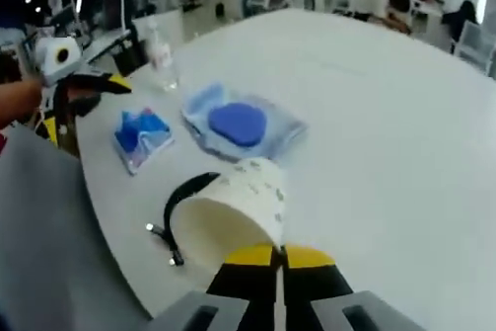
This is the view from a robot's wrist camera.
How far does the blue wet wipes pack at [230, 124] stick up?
2.4 cm

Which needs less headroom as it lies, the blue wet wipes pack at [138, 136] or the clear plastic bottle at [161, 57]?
The blue wet wipes pack

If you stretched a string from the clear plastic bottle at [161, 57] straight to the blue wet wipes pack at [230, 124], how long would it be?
25.6 cm

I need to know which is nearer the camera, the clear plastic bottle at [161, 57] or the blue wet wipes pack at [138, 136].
The blue wet wipes pack

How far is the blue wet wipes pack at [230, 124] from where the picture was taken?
33.2 cm

